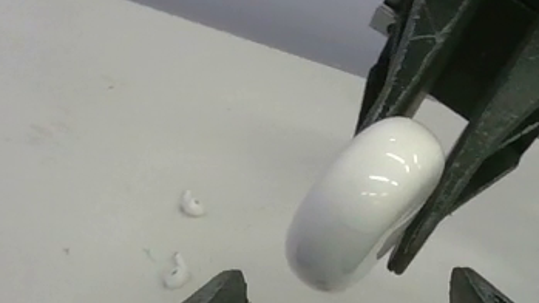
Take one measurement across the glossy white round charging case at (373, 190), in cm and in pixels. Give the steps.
Actual span ~ 4.6 cm
Opposite edges: (303, 278), (423, 128)
Apparent span = sqrt((423 - 303)**2 + (278 - 128)**2) = 192 px
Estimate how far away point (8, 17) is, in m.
0.662
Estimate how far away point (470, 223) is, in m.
0.566
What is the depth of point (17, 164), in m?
0.498
